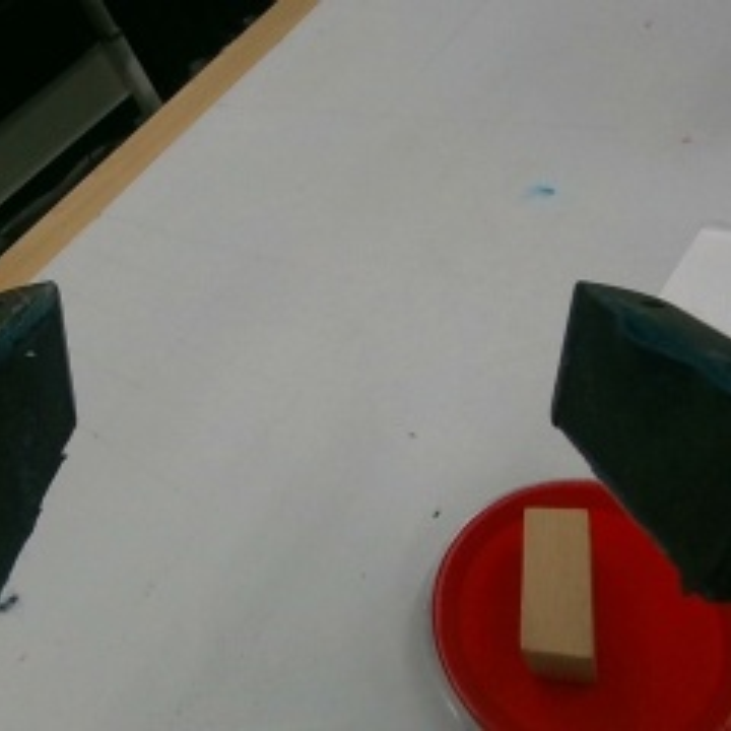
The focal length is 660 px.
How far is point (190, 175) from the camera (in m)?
0.422
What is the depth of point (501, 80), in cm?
35.5
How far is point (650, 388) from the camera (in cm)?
8.4
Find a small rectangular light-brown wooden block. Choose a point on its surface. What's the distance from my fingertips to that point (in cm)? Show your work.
Where the fingertips would meet: at (309, 337), depth ≈ 10.8 cm
Small rectangular light-brown wooden block: at (555, 644), depth ≈ 14.5 cm
Ahead = object depth - fingertip depth = 14.5 - 10.8 = 3.7 cm
Right of the fingertips ≈ 5.6 cm
Down from the fingertips ≈ 6.6 cm
Straight-line distance = √(ahead² + right² + down²) = √(3.7² + 5.6² + 6.6²) = 9.4 cm
